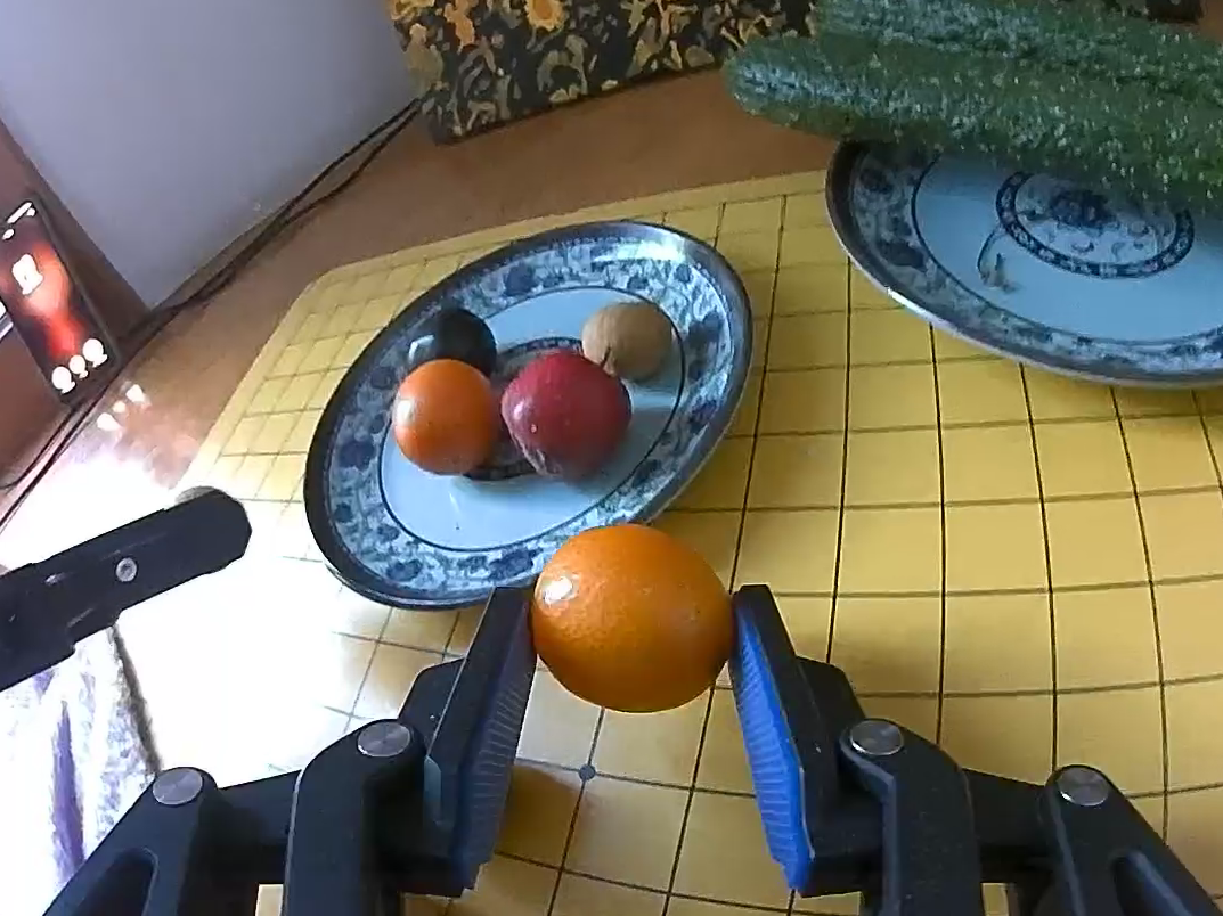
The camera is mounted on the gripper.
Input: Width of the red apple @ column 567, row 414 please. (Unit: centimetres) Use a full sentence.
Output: For the red apple @ column 567, row 414, the width is 3.0cm.
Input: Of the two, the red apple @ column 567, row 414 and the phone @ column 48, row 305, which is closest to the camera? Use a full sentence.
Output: Checking the red apple @ column 567, row 414 against the phone @ column 48, row 305, the one with less depth is the red apple.
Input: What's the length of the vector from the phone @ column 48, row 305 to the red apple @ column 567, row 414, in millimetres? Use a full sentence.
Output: The distance separating the phone @ column 48, row 305 and the red apple @ column 567, row 414 is roughly 496mm.
